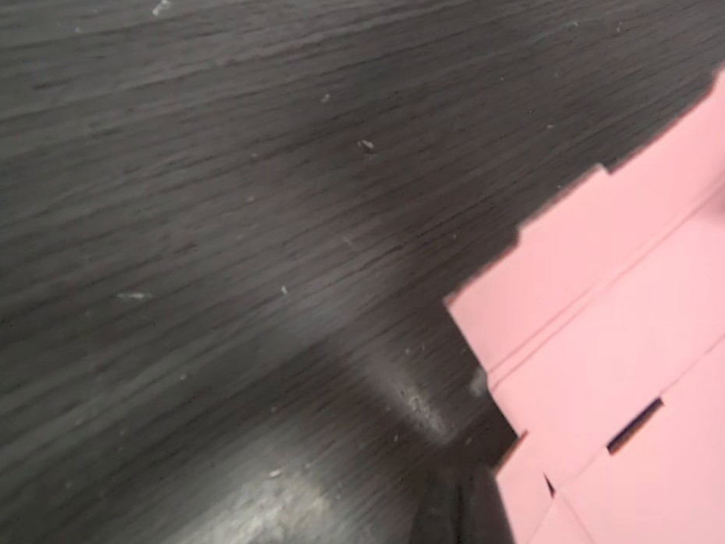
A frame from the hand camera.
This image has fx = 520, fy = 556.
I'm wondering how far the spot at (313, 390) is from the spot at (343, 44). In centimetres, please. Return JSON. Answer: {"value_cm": 8.2}
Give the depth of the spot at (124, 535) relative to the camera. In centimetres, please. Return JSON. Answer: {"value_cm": 12.2}
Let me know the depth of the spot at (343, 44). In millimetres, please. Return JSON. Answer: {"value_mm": 133}
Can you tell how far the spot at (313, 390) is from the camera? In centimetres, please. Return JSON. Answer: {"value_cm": 13.6}
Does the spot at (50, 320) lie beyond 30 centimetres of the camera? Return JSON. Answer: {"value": false}
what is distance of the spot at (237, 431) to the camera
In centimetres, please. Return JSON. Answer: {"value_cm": 12.9}
